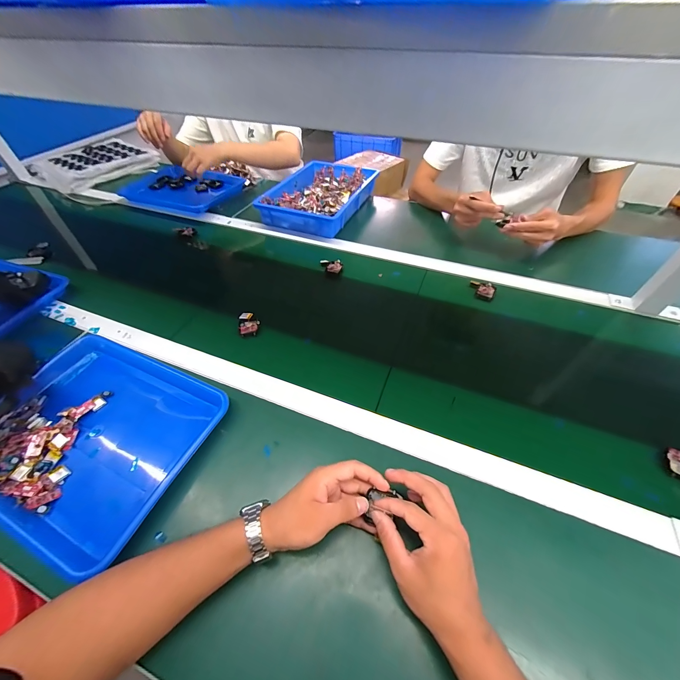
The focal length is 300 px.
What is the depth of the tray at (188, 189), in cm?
96.7
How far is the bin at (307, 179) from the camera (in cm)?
89.4
